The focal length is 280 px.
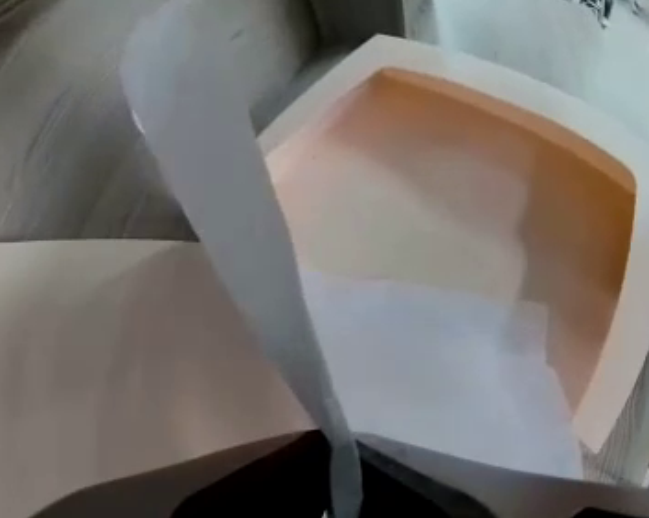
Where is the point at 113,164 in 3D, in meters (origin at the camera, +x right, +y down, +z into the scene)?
(-0.171, -0.082, 0.193)

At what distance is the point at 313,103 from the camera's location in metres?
0.236

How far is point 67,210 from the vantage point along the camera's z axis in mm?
166

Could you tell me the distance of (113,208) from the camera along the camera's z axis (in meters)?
0.202

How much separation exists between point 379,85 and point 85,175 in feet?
0.854

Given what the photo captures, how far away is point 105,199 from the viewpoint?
19.4cm

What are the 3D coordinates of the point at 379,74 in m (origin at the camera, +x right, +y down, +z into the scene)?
(0.050, -0.173, 0.238)

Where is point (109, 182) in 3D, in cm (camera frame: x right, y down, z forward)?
(-17.4, -6.7, 19.4)

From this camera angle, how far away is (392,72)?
23.5 centimetres

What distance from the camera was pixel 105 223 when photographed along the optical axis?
0.653ft

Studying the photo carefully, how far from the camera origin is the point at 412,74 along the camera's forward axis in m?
0.228

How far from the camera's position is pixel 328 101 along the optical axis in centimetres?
23.4

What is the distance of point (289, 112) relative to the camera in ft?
0.775
